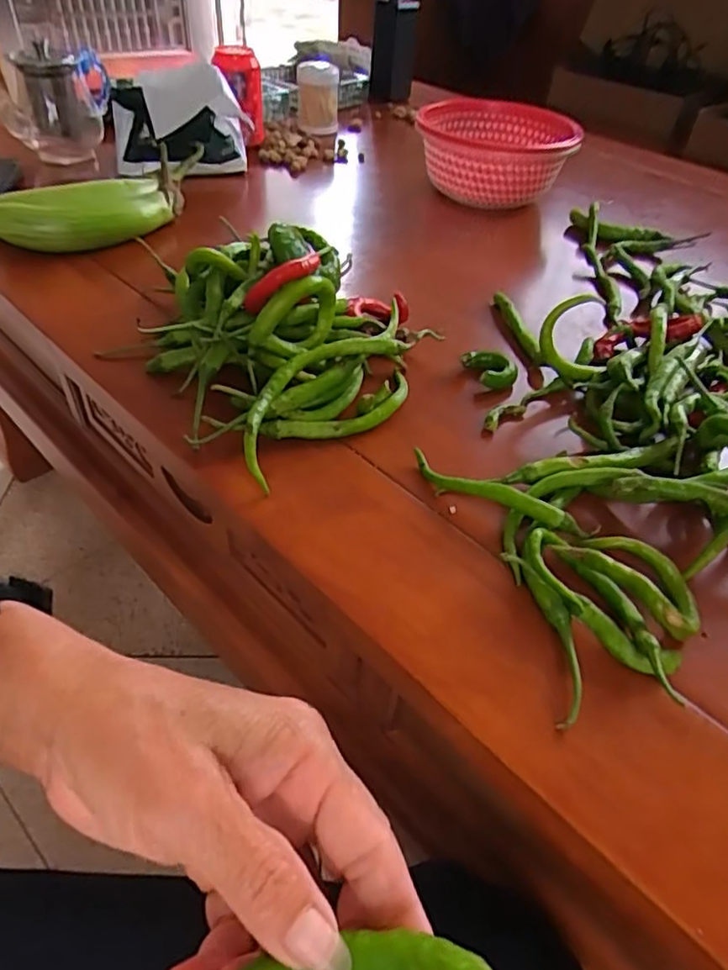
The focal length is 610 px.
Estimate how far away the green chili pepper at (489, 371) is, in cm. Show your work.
Endpoints: (463, 367), (517, 367)
True size ≈ 4.0 cm
Size in pixels = 517 − 463 = 54 px
Depth = focal length × true size ÷ size in pixels = 610 × 4.0 ÷ 54 = 45.2 cm
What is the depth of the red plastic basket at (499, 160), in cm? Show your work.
Endpoints: (415, 124), (581, 145)
True size ≈ 19.7 cm
Size in pixels = √((581 − 415)² + (145 − 124)²) = 167 px
Depth = focal length × true size ÷ size in pixels = 610 × 19.7 ÷ 167 = 72.0 cm
